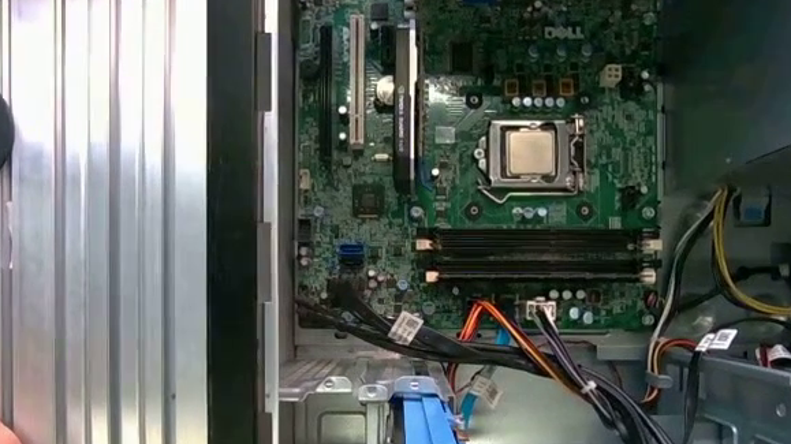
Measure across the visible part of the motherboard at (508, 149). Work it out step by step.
Actual size ~ 24.4 cm
Edges: (298, 149), (657, 149)
Size in pixels = 657 - 298 = 359 px
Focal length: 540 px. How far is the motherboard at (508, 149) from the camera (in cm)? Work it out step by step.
Distance = focal length * actual size / size in pixels = 540 * 24.4 / 359 = 36.7 cm
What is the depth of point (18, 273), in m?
0.385
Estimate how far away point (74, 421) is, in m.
0.386
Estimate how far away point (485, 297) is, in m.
0.359
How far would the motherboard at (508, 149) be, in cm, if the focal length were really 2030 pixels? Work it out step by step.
Distance = focal length * actual size / size in pixels = 2030 * 24.4 / 359 = 138.0 cm
